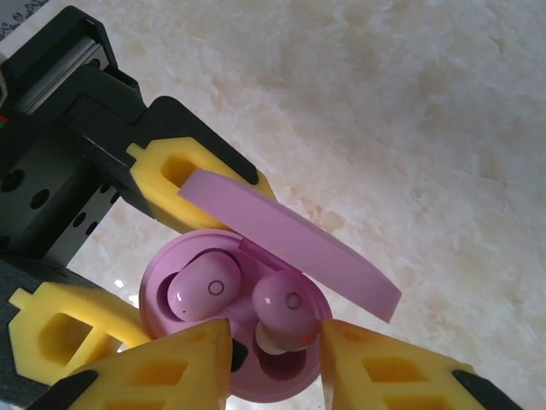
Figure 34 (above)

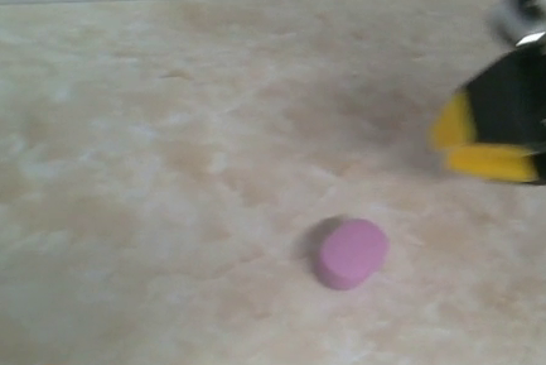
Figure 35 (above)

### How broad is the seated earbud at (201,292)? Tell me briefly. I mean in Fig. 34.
1.5 cm wide.

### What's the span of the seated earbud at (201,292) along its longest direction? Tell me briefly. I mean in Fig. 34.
Roughly 2.1 cm at its longest.

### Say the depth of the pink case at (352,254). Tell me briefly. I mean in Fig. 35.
Roughly 35.9 cm.

